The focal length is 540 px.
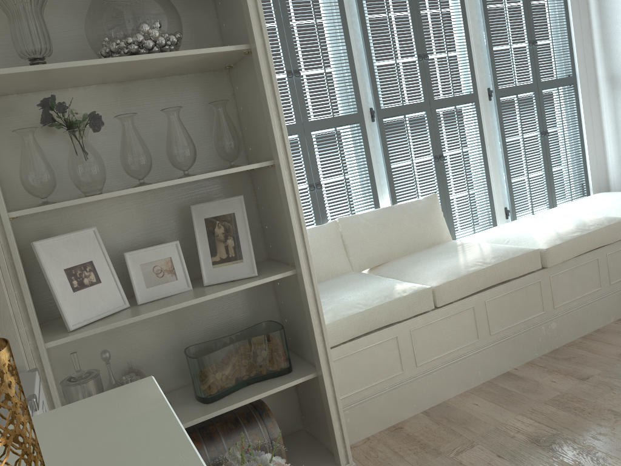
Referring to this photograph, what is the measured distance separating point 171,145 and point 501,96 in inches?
110

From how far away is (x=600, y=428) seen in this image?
2314 mm

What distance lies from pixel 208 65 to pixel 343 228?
1504 mm

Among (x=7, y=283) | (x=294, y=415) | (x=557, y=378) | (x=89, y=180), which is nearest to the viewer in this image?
(x=7, y=283)

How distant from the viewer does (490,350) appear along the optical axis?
2.93m

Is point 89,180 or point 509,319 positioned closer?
point 89,180

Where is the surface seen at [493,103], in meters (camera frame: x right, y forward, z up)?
(1.35, 3.94, 0.95)

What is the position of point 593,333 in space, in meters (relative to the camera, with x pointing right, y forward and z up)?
(1.72, 3.26, -0.61)

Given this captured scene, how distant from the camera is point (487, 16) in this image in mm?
3778

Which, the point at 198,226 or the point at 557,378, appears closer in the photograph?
the point at 198,226

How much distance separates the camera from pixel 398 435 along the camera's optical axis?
101 inches

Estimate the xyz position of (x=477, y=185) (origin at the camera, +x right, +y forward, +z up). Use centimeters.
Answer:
(119, 382, 33)

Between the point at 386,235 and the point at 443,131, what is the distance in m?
0.89

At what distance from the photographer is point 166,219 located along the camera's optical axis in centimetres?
210

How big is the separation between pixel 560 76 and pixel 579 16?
53cm

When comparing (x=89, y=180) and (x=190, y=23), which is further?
(x=190, y=23)

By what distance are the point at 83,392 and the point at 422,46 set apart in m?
2.91

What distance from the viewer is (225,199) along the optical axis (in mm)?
2018

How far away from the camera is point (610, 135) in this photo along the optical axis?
4313mm

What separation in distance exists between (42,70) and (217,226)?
2.51ft

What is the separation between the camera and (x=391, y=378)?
2.66 m

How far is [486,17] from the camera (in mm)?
3772

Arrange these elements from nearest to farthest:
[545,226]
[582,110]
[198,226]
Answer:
1. [198,226]
2. [545,226]
3. [582,110]
